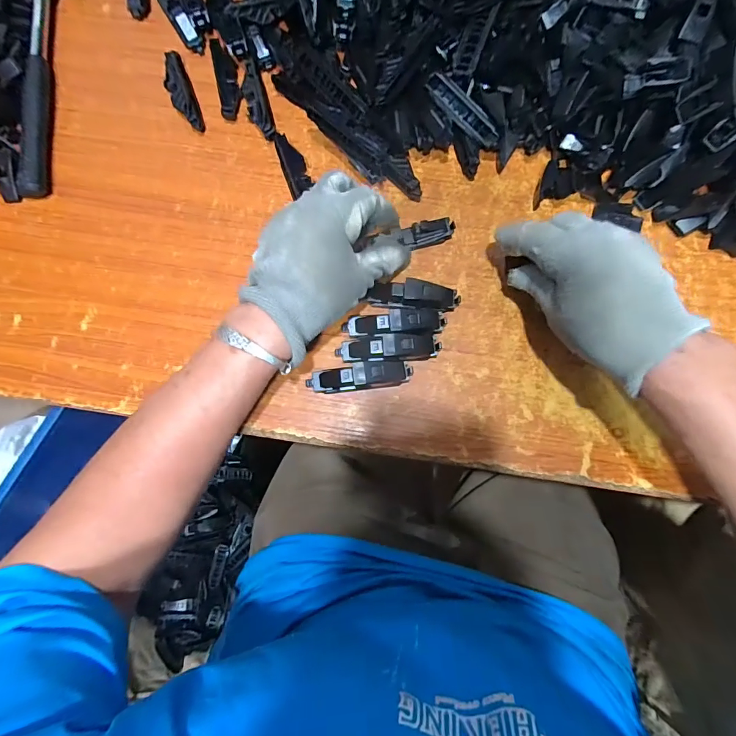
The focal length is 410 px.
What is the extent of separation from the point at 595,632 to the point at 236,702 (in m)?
0.324

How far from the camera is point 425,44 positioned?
0.341 metres

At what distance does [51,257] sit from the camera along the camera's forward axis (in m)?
0.356

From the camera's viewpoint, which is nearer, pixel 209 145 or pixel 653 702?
pixel 209 145

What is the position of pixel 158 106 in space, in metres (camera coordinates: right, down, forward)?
(-0.194, -0.242, 0.380)

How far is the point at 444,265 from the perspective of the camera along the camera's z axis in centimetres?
34.9

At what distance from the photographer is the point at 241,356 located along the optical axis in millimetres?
269

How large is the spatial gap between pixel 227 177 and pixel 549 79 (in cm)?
29.0

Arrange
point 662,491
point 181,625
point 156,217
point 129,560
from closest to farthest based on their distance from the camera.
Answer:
1. point 129,560
2. point 662,491
3. point 156,217
4. point 181,625

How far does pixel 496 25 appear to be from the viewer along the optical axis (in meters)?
0.337

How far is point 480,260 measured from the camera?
1.143ft

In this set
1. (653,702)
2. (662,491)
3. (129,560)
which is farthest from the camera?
(653,702)

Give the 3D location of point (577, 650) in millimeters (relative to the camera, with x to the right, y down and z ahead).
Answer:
(175, 236, 342)

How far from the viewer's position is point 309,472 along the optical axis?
411 mm

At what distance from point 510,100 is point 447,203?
9.7 centimetres

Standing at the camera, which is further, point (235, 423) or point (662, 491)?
point (662, 491)

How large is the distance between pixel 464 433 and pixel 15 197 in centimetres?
43.7

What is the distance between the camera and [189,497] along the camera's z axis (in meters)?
0.271

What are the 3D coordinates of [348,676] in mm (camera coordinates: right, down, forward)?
(-12, 182, 242)

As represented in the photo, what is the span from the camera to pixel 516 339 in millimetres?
335

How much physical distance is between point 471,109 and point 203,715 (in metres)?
0.442

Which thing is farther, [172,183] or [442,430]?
[172,183]

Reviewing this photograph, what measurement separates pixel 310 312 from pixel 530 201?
22.6 cm
